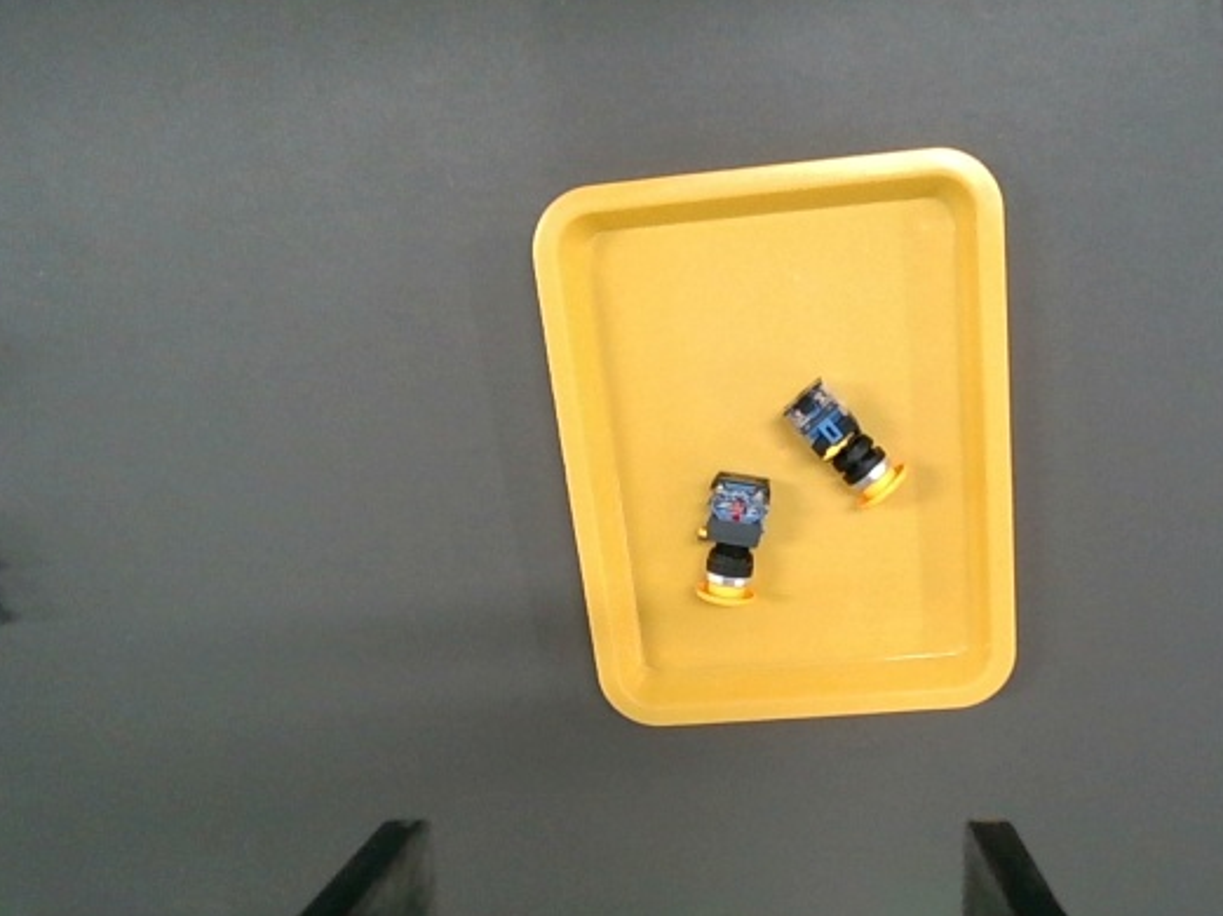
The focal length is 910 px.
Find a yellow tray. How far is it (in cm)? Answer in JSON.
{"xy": [700, 294], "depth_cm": 54.6}
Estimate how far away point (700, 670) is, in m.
0.613
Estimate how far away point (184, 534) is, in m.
0.616
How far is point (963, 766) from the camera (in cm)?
61.9
